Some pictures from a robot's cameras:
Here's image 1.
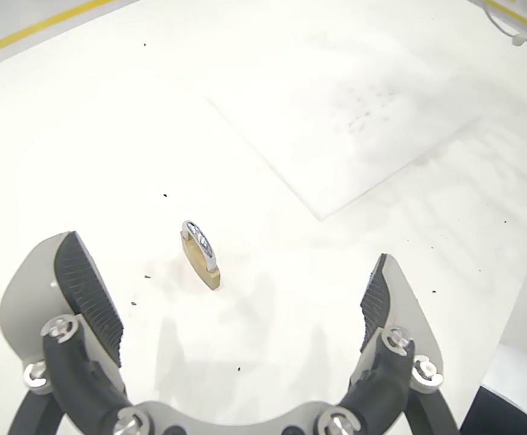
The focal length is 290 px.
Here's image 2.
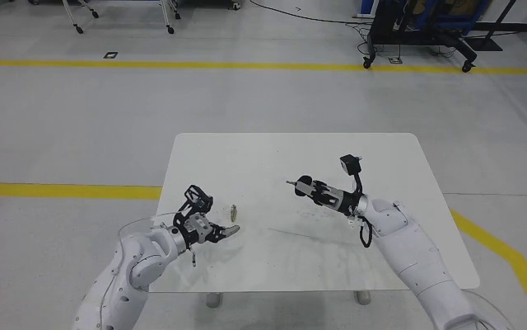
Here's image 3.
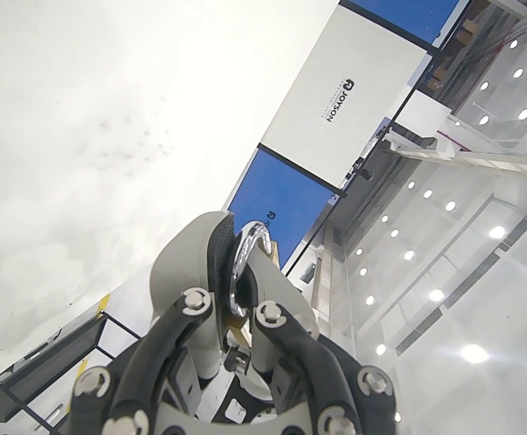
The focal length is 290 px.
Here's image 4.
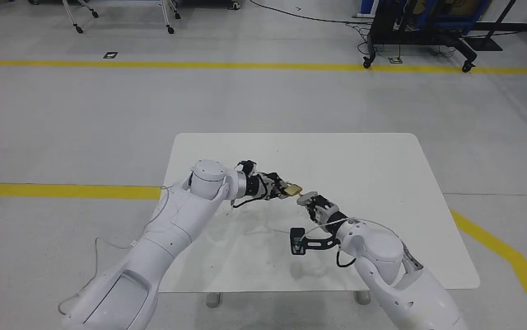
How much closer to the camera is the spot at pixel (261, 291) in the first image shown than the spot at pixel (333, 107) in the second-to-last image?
2564 millimetres
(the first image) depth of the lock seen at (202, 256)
about 196 millimetres
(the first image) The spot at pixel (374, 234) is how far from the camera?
about 281 millimetres
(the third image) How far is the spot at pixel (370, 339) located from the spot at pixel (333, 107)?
about 8688 millimetres
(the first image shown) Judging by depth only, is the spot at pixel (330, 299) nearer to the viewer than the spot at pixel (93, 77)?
yep
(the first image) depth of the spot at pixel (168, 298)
about 220 millimetres
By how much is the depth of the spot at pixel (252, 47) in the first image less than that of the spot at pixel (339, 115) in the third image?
2422 millimetres
